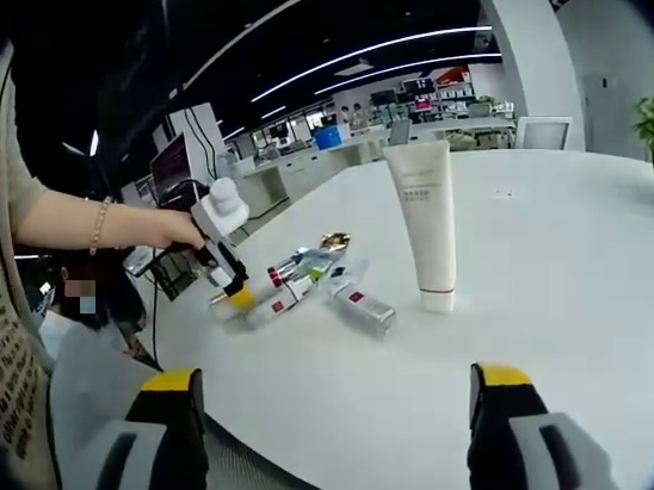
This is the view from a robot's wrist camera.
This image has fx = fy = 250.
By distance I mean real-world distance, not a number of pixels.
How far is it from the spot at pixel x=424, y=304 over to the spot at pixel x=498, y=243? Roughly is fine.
178 mm
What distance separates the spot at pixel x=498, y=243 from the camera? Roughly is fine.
328 mm
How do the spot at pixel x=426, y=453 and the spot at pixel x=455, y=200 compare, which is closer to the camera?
The spot at pixel x=426, y=453
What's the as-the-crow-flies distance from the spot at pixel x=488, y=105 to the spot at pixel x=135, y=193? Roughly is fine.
7012 mm
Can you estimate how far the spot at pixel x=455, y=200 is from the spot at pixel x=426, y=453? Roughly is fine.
512 mm
